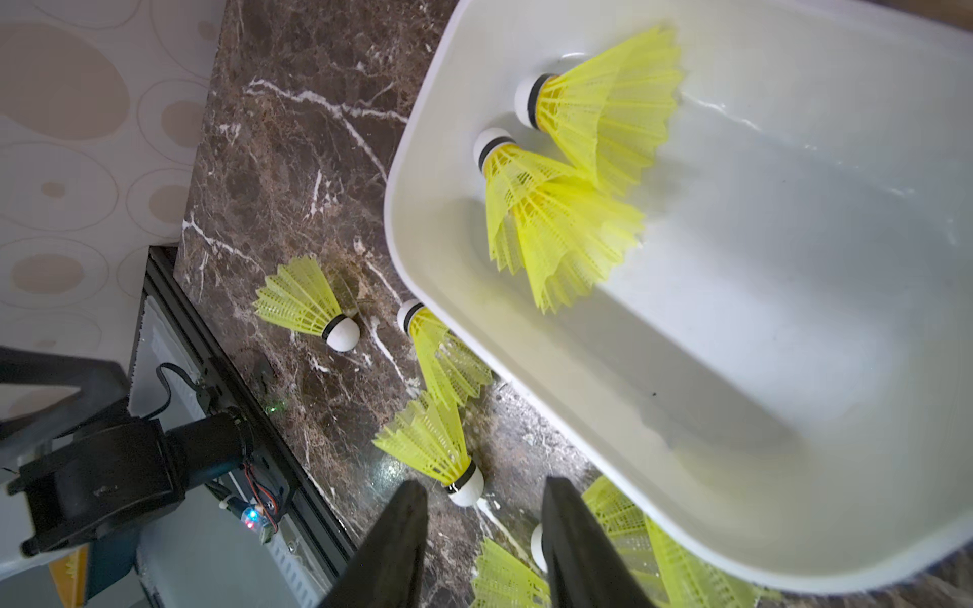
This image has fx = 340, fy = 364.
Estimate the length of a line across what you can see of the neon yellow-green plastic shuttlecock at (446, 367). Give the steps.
Real span ≈ 7.7 cm
Edge pixels: (397, 318), (476, 397)
Apparent span = sqrt((476 - 397)^2 + (397 - 318)^2) = 112 px
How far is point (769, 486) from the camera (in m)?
0.148
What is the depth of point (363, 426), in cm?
31.0
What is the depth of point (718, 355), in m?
0.174
